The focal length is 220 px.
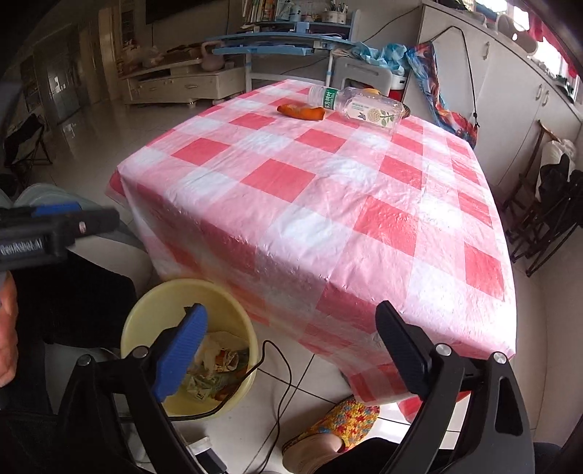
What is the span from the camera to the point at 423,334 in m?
0.079

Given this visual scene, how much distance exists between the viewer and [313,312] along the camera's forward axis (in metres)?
0.191

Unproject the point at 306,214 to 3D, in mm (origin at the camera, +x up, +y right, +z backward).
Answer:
(25, 12, -184)

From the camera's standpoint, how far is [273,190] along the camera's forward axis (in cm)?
20.1

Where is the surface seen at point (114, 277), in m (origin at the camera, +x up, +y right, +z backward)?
(-0.056, -0.307, -0.296)

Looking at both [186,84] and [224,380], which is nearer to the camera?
[224,380]

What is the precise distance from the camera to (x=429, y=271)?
0.155 meters

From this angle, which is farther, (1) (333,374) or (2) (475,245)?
(1) (333,374)

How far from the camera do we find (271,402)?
41.9 centimetres

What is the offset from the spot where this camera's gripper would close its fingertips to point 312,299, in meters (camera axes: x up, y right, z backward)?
(-0.006, 0.016, -0.043)

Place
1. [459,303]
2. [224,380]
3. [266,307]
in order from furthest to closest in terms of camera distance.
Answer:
[224,380] > [266,307] > [459,303]

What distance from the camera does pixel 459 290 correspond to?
0.472 feet

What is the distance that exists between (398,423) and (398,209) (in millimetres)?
550

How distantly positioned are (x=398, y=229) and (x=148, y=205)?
0.861 ft

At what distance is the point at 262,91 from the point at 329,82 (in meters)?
0.959

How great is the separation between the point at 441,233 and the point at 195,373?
50.3 centimetres

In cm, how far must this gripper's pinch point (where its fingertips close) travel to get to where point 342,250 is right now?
6.0

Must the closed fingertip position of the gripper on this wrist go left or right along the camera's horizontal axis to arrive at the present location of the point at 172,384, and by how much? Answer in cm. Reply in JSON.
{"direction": "left", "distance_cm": 4.6}

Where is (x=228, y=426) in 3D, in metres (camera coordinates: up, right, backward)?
(-0.413, -0.144, -0.372)

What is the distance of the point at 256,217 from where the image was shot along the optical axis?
0.177 metres

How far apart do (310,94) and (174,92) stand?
172.7 centimetres

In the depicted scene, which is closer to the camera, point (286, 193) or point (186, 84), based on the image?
point (286, 193)

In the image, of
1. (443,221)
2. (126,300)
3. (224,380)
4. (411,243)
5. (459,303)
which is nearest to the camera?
(459,303)

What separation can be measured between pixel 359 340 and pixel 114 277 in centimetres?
38.8

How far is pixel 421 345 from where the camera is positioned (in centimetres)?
7.2

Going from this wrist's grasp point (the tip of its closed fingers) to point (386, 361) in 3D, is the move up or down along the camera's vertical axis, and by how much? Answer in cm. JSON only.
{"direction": "down", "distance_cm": 9.4}

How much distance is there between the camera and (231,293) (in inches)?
11.87
